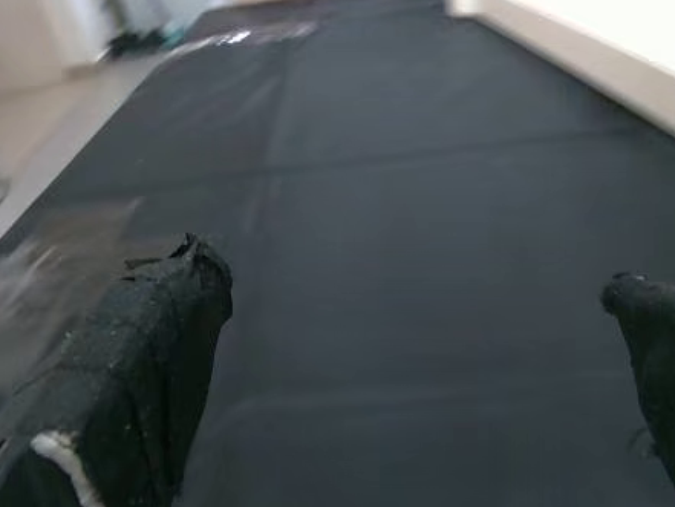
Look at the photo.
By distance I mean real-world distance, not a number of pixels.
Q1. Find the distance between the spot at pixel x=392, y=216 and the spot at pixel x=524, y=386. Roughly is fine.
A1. 13 cm

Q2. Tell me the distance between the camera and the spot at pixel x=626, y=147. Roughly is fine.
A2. 34 cm

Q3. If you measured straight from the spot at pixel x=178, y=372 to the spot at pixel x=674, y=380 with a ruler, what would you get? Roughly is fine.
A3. 7 cm

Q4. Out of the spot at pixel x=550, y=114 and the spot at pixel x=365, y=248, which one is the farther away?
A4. The spot at pixel x=550, y=114

